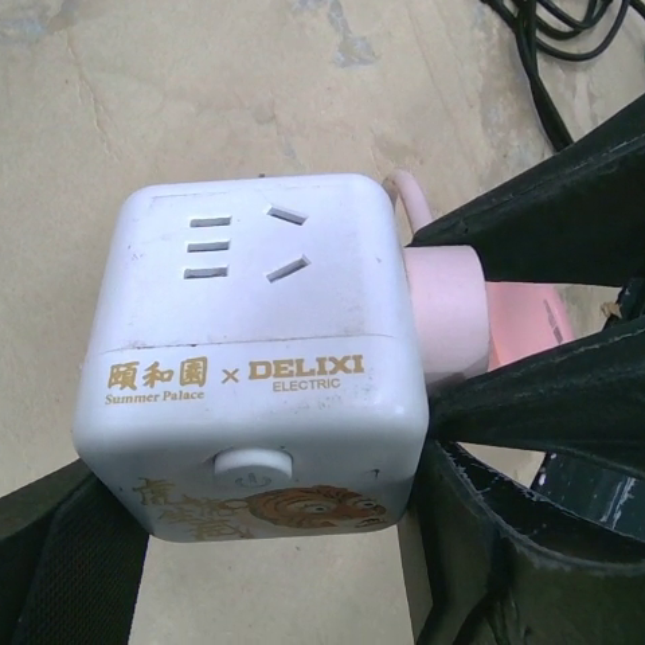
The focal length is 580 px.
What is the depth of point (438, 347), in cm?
10.9
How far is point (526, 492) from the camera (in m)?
0.097
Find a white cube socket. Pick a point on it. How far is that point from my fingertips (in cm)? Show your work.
Where the fingertips would meet: pixel (285, 422), depth ≈ 14.8 cm
White cube socket: pixel (250, 419), depth ≈ 8.5 cm
Forward = object depth − fingertip depth = 8.5 − 14.8 = -6.3 cm
Right of the fingertips ≈ -0.2 cm
Down from the fingertips ≈ -1.1 cm
Total distance = √(forward² + right² + down²) = √((-6.3)² + (-0.2)² + (-1.1)²) = 6.4 cm
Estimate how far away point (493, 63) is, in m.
0.383
